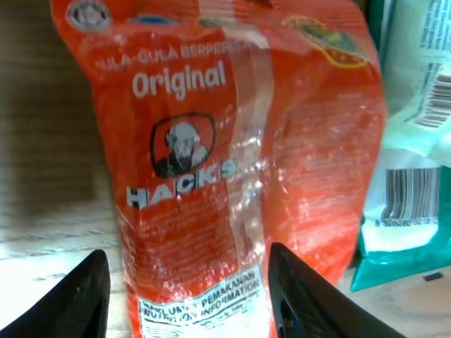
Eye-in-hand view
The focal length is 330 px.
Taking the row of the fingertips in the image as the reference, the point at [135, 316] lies below it.
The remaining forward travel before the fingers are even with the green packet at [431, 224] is 0.074 metres.
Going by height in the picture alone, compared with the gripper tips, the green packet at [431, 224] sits higher.
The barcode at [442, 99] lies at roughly 0.136 metres from the camera.
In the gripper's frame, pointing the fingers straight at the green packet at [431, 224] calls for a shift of 0.136 metres to the right and 0.036 metres down.
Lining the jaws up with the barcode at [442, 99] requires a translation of 0.111 metres to the right and 0.037 metres up.
